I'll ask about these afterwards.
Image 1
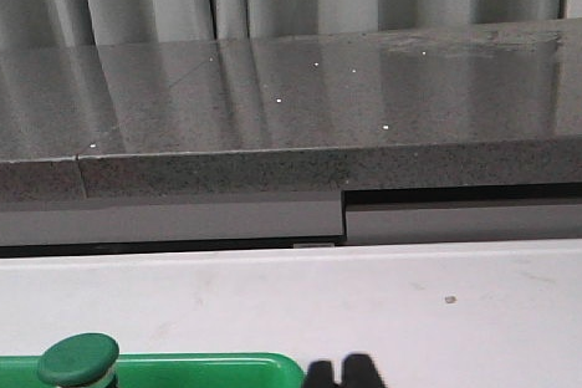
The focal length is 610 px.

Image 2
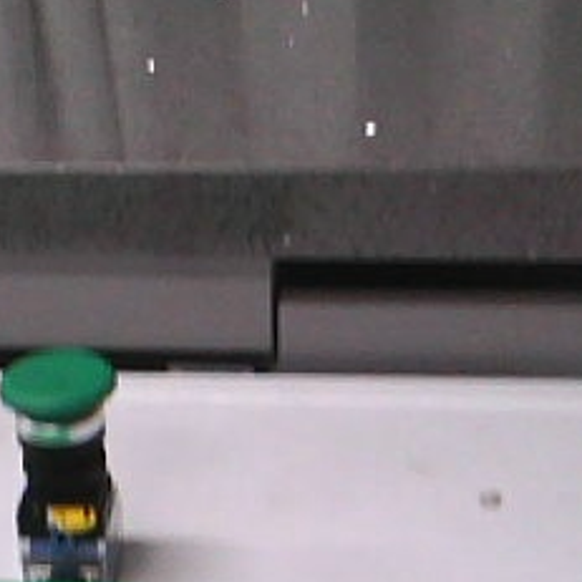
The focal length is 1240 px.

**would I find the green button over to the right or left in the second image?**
left

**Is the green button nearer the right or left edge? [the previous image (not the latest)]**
left

